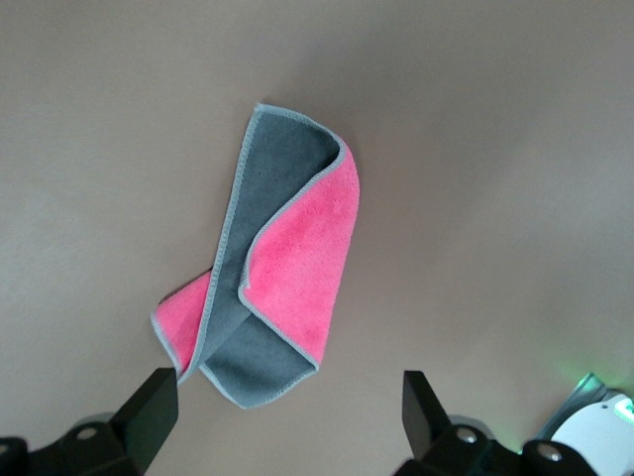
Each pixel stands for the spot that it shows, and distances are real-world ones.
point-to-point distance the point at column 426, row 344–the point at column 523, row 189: 191 mm
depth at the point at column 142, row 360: 323 mm
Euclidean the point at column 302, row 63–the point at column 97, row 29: 140 mm
